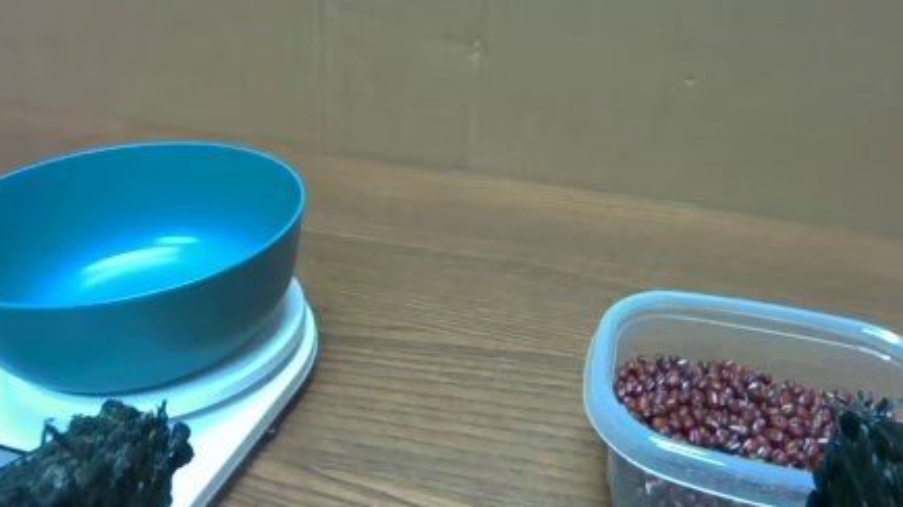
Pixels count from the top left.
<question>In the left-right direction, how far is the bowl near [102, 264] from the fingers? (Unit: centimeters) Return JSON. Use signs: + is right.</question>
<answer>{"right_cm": -22.9}</answer>
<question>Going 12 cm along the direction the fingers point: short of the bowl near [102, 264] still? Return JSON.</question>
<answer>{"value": true}</answer>
